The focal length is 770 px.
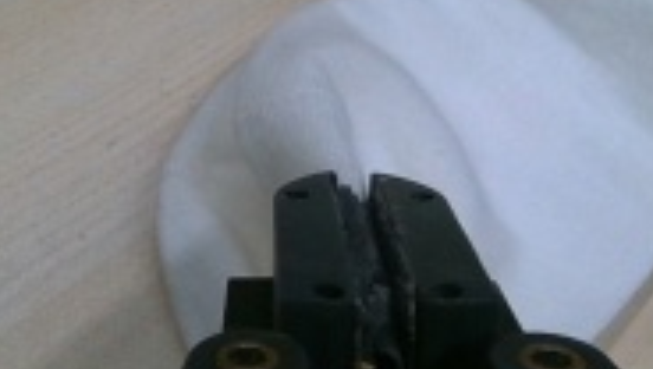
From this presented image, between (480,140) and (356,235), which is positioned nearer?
(356,235)

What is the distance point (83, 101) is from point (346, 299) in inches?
3.56

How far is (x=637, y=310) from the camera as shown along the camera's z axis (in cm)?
15.1

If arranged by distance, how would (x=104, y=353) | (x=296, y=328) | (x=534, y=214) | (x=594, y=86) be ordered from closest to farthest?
1. (x=296, y=328)
2. (x=104, y=353)
3. (x=534, y=214)
4. (x=594, y=86)

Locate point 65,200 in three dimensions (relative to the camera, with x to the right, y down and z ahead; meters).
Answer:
(-0.046, 0.003, 0.135)

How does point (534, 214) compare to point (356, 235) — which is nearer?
point (356, 235)

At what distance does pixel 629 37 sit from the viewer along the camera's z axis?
16.8cm

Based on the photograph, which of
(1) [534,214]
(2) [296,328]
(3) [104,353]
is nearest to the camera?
(2) [296,328]

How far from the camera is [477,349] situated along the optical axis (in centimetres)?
7.5

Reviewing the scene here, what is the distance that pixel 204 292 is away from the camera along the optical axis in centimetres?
11.9

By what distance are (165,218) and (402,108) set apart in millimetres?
45

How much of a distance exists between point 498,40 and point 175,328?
9.1 cm

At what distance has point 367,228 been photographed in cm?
9.5

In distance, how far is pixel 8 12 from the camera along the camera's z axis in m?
0.15

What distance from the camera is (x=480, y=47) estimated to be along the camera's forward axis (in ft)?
0.54

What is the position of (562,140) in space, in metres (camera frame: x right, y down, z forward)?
(0.047, -0.009, 0.158)

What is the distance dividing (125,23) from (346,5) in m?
0.04

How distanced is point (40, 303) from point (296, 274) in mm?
66

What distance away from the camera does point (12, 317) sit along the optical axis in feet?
0.40

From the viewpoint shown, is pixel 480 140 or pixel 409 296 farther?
pixel 480 140

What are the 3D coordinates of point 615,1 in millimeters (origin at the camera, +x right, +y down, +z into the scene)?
(62, -39, 168)

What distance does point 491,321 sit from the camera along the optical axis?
0.246 feet
